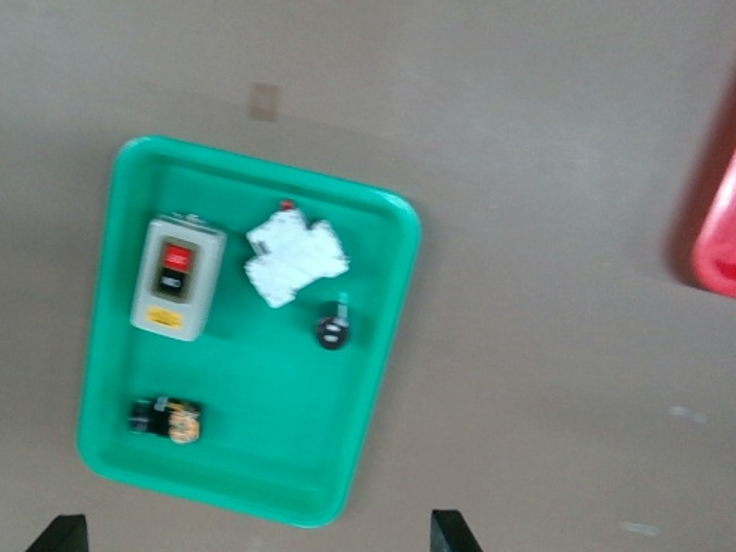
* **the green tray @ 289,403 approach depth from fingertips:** 0.39 m.
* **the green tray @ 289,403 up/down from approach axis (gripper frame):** Down 0.07 m.
